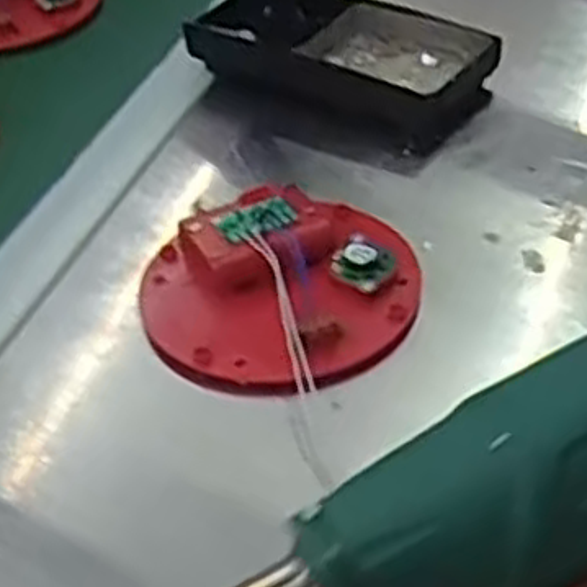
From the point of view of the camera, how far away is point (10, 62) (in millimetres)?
682

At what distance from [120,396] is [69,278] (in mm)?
87

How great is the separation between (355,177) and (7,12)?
0.915ft

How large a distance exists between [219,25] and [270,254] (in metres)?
0.24

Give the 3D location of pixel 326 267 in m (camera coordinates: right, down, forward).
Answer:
(0.014, -0.011, 0.472)

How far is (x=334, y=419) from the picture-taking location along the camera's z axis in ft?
1.35

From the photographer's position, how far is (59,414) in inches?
16.87

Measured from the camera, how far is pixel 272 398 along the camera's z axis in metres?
0.42

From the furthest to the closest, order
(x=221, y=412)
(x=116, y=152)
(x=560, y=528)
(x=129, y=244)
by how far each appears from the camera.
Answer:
(x=116, y=152) → (x=129, y=244) → (x=221, y=412) → (x=560, y=528)

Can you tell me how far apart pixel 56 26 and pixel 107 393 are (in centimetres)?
35.3

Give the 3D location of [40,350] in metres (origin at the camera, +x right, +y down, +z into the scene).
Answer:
(-0.110, 0.025, 0.458)

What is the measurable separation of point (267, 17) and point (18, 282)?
234mm

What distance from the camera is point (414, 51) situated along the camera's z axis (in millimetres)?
625

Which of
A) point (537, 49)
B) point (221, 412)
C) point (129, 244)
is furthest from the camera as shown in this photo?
point (537, 49)

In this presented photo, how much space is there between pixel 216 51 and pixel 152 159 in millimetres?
99

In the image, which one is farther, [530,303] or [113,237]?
[113,237]

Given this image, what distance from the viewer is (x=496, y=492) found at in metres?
0.21

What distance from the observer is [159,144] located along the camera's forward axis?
0.58 metres

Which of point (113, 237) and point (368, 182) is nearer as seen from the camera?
point (113, 237)

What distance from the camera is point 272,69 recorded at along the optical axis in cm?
61.1

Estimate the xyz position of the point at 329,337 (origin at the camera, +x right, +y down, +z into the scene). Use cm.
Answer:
(1.5, 1.8, 43.3)

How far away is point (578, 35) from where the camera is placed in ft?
4.27

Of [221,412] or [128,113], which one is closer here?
[221,412]
